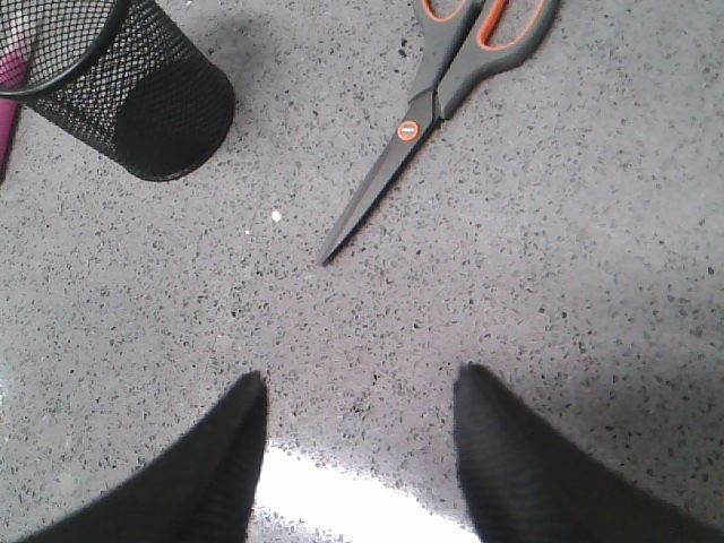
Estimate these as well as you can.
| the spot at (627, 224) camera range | 0.24 meters |
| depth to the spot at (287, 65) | 0.32 meters |
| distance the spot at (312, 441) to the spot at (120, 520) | 0.19 meters |
